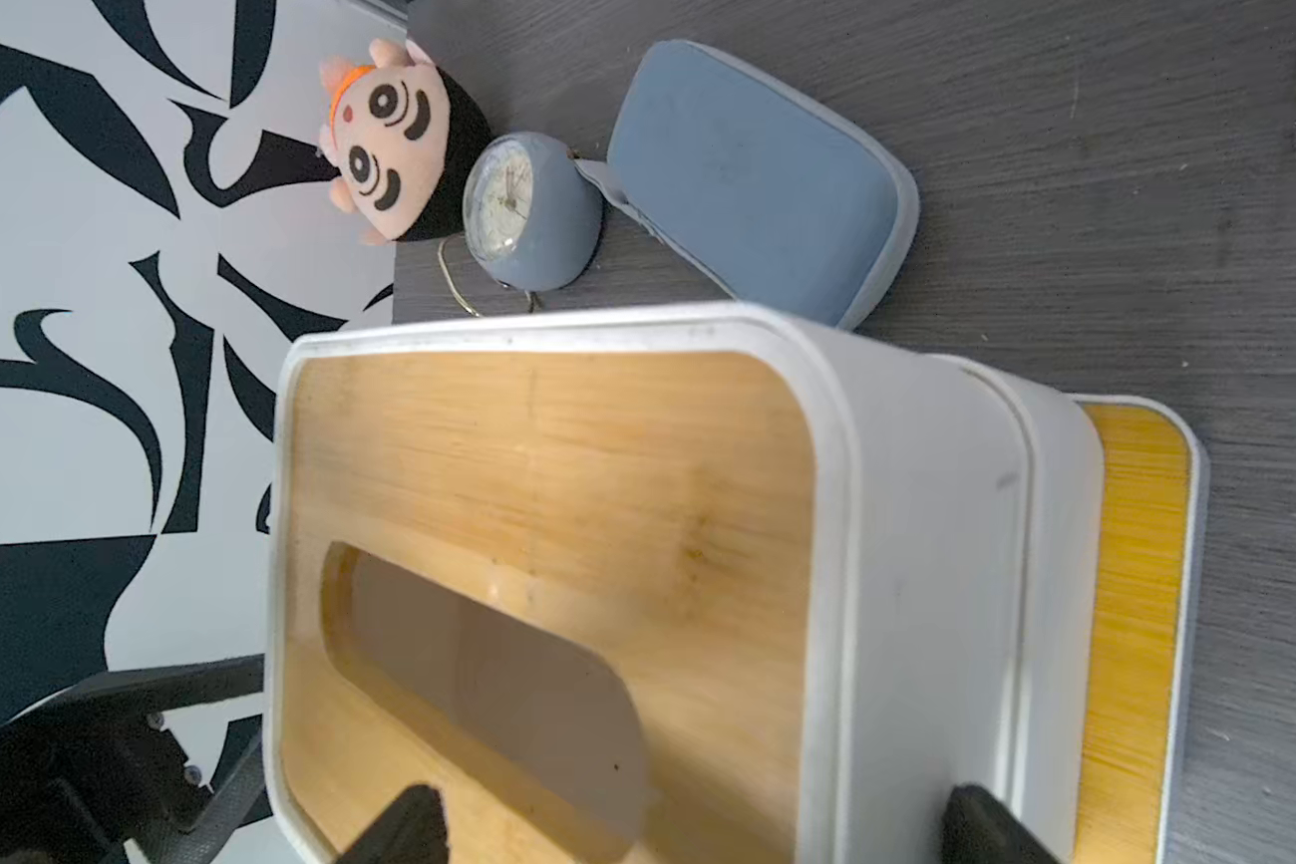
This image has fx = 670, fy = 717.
1. Determine the physical width of the small round clock. I need it in cm.
~9.2 cm
2. Which is farther away in this picture, the plush doll or the blue-grey soft pouch?
the plush doll
3. What distance is the small round clock from the camera at? I need it in cm.
~38.6 cm
